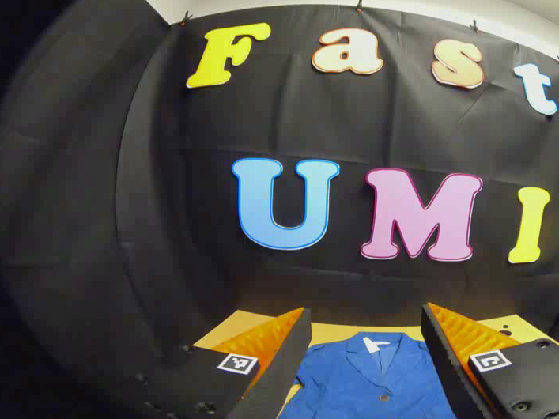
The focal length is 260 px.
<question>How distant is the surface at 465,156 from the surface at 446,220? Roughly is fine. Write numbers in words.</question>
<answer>ten inches</answer>
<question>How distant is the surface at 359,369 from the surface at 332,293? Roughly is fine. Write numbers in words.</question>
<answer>thirteen inches</answer>
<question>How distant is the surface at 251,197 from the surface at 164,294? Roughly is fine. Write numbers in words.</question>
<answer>twenty-two inches</answer>
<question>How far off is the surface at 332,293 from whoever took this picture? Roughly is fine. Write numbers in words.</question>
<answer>thirty-one inches</answer>
